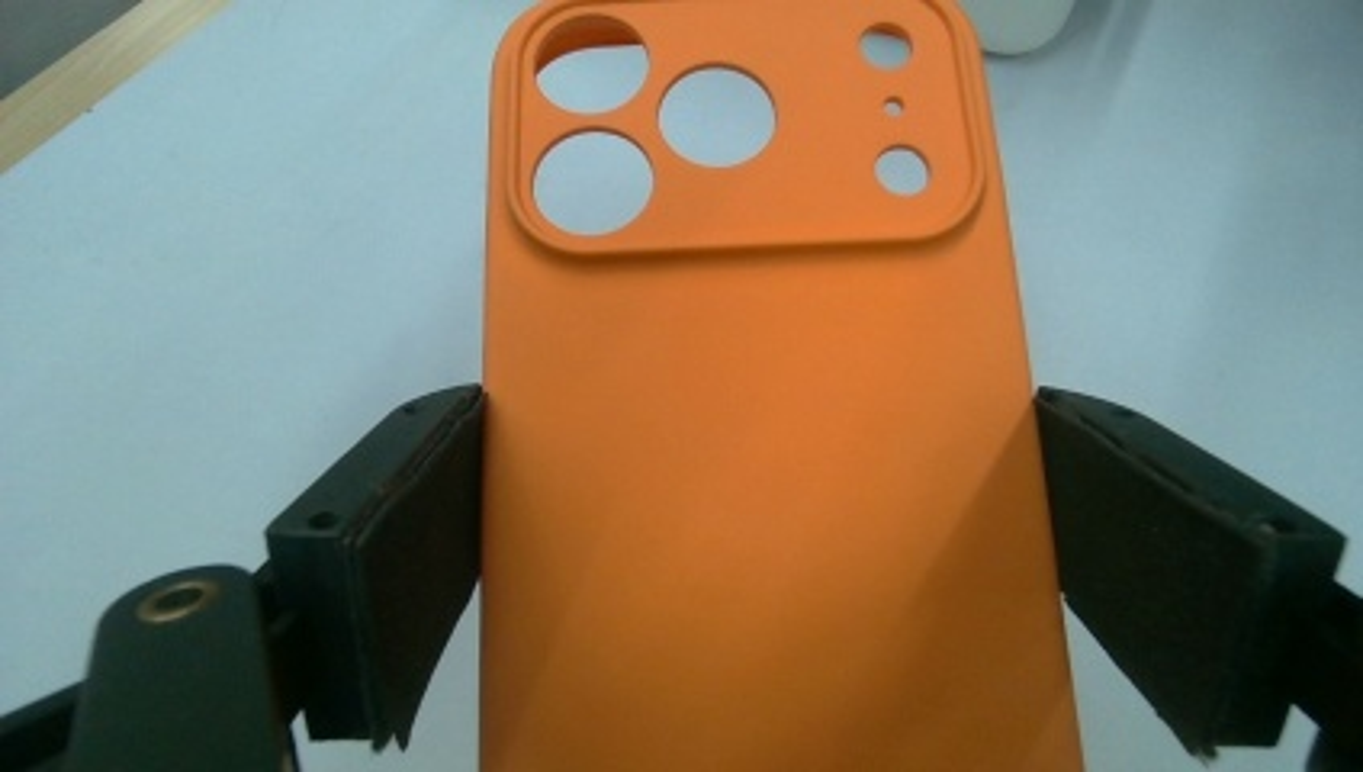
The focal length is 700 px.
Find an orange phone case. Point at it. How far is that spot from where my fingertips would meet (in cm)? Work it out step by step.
Where the fingertips would meet: pixel (745, 425), depth ≈ 11.2 cm
Orange phone case: pixel (773, 599), depth ≈ 7.8 cm
Ahead = object depth - fingertip depth = 7.8 - 11.2 = -3.4 cm
Right of the fingertips ≈ 0.0 cm
Down from the fingertips ≈ 1.7 cm
Total distance = sqrt(ahead^2 + right^2 + down^2) = sqrt((-3.4)^2 + 0.0^2 + 1.7^2) = 3.8 cm
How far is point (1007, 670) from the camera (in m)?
0.076
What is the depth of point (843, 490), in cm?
8.0
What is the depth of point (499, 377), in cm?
8.4
